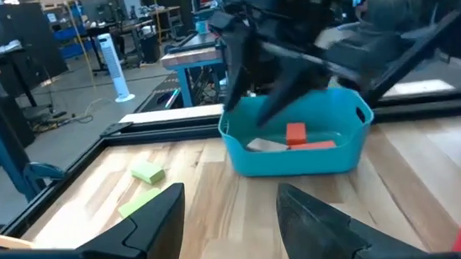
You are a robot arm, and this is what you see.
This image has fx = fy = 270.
Robot, how far forward along the approach axis is the teal bin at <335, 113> from your fingertips (cm)? Reply in plain English.
Answer: The axial distance from the jaws to the teal bin is 34.5 centimeters.
I want to know how far the red block at <295, 134> is from the camera. (Unit: cm) Reply in plain English.
Answer: Looking through the camera, the red block at <295, 134> is about 43.3 centimeters away.
Which way should I jog the tool to line it up with the red block at <295, 134>, left or right? Reply in plain English.
Answer: The side of the gripper that the red block at <295, 134> is on is the right.
Relative to where the hand is now, is the teal bin left or right? Reply in plain English.
Answer: The teal bin is positioned to the gripper's right.
